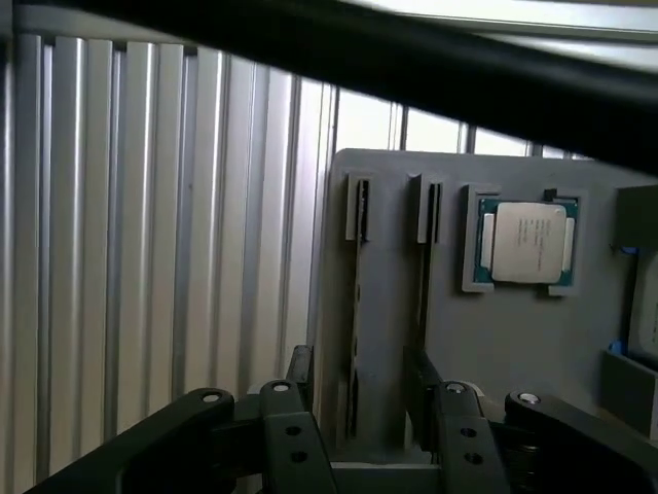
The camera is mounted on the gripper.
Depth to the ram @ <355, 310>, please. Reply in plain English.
Relative to the camera, the ram @ <355, 310> sits at a depth of 8.8 in.
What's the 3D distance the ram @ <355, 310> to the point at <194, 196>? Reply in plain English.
As the crow flies, the ram @ <355, 310> to the point at <194, 196> is 4.4 in.
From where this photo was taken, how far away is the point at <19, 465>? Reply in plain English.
The estimated depth of the point at <19, 465> from the camera is 9.5 in.
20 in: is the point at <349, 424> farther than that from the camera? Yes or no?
No.
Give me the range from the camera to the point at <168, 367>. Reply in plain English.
The point at <168, 367> sits 9.4 in from the camera.
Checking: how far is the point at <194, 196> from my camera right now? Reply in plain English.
The point at <194, 196> is at a depth of 9.2 in.
